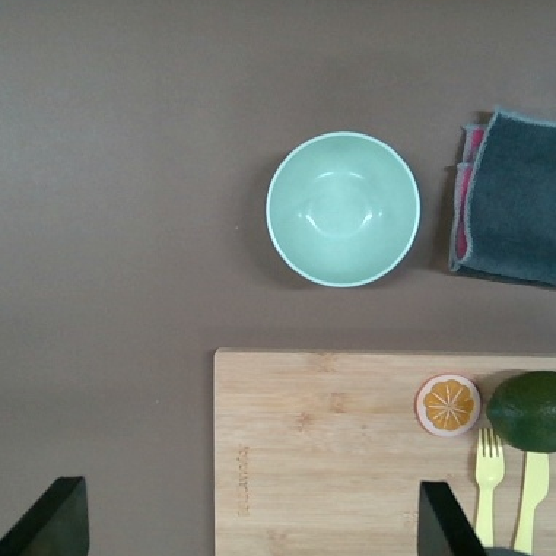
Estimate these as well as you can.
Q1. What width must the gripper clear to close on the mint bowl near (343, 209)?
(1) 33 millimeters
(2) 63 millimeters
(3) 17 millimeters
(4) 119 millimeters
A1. 4

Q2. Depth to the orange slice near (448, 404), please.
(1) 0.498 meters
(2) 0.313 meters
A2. 1

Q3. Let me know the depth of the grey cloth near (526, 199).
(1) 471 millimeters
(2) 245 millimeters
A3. 1

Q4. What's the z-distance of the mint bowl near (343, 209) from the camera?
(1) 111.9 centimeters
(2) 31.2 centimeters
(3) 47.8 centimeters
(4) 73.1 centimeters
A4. 3

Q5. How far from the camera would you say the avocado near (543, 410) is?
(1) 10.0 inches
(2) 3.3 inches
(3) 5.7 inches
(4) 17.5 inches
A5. 4

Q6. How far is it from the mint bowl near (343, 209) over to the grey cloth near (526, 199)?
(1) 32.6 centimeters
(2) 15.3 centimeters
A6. 2

